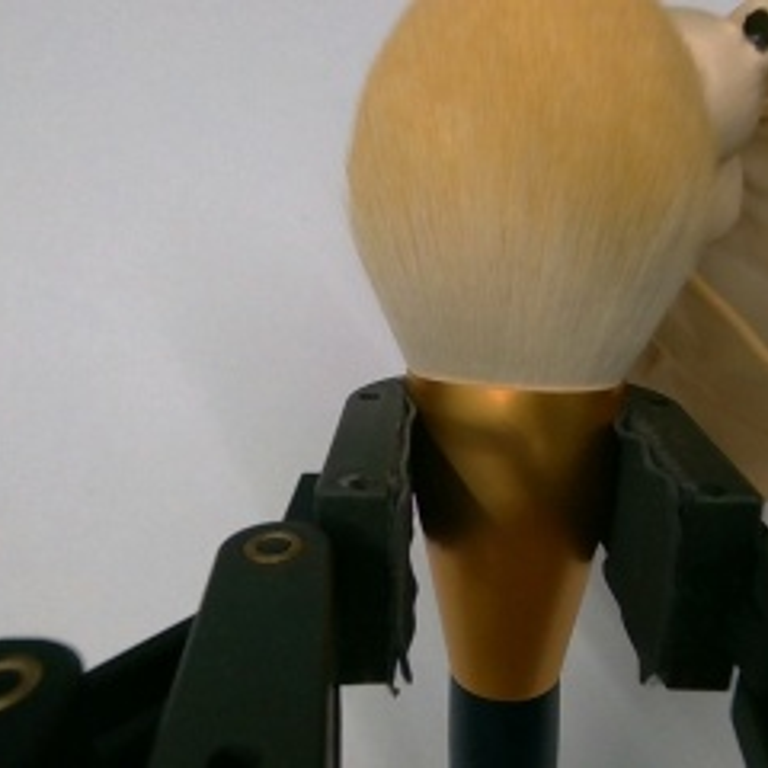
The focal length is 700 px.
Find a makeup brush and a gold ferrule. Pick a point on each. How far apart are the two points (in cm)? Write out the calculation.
Makeup brush: pixel (526, 168), depth ≈ 6.5 cm
Gold ferrule: pixel (516, 456), depth ≈ 8.3 cm
Offset across the image ≈ 2.9 cm
Depth offset = 8.3 − 6.5 = 1.8 cm
Total distance = √(offset across the image² + depth offset²) = √(2.9² + 1.8²) = 3.4 cm
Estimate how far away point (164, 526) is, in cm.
17.1
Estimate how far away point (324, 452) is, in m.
0.178
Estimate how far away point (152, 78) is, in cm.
23.4
